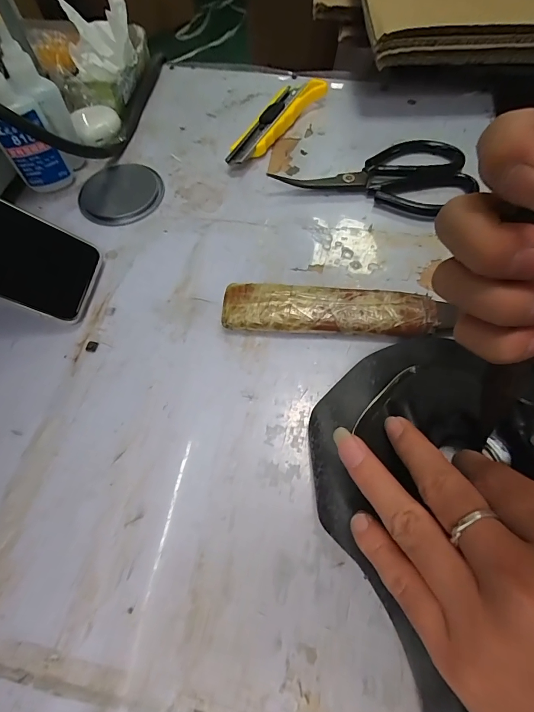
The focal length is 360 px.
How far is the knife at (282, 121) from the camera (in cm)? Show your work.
Opposite edges: (229, 164), (317, 78)
Actual size across the line of sight ≈ 13.0 cm
Size in the image = √((317 - 229)² + (164 - 78)²) = 123 px
Depth = focal length · actual size / size in the image = 360 · 13.0 / 123 = 38.0 cm
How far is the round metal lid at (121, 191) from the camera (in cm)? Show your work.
Opposite edges: (78, 194), (164, 194)
Actual size across the line of sight ≈ 8.2 cm
Size in the image = 164 - 78 = 86 px
Depth = focal length · actual size / size in the image = 360 · 8.2 / 86 = 34.3 cm
